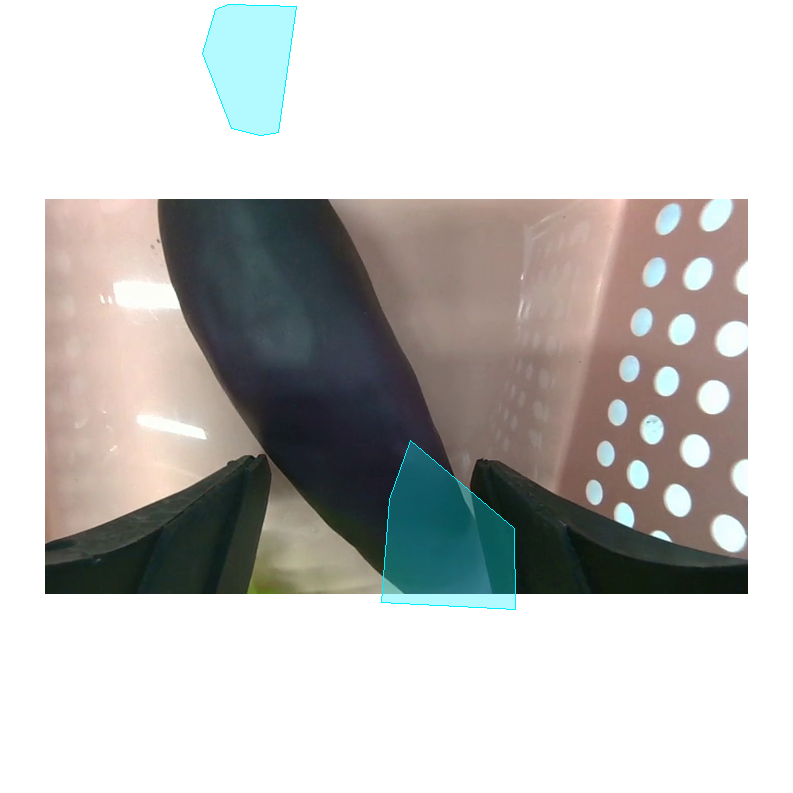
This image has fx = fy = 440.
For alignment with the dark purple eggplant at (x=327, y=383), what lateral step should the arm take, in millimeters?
10 millimetres left
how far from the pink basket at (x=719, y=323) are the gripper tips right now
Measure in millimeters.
106 millimetres
